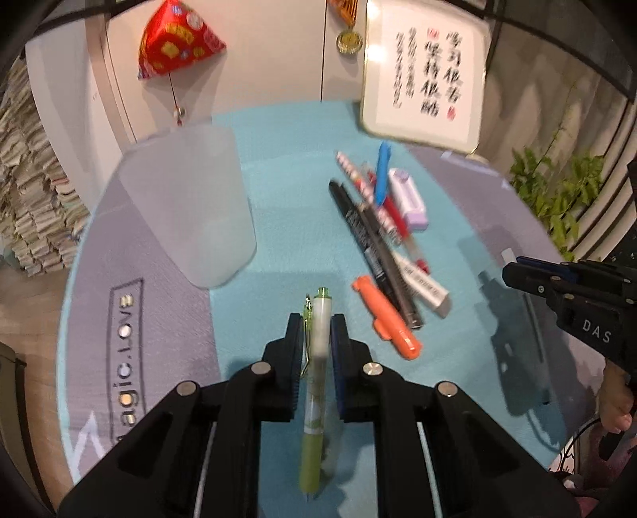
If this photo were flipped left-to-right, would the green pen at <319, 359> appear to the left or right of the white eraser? right
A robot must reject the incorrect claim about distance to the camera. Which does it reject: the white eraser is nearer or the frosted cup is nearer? the white eraser is nearer
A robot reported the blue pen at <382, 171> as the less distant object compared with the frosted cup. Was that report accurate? no
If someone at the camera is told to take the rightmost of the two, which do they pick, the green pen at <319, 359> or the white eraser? the white eraser
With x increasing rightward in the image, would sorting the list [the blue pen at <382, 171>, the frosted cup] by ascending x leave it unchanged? no
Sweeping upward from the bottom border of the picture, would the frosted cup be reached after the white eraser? yes
